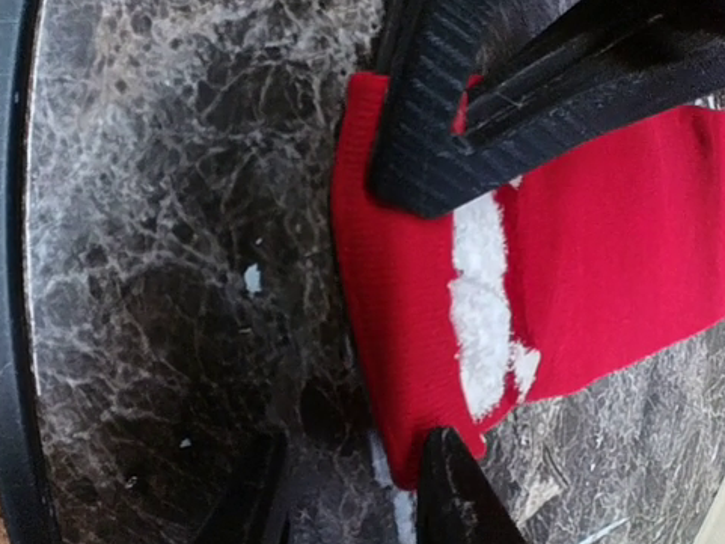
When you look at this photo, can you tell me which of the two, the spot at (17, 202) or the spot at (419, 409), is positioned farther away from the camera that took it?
spot at (419, 409)
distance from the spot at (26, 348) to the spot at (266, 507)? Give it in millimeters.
51
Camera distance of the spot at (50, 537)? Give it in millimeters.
79
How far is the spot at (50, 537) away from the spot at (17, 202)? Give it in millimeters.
64
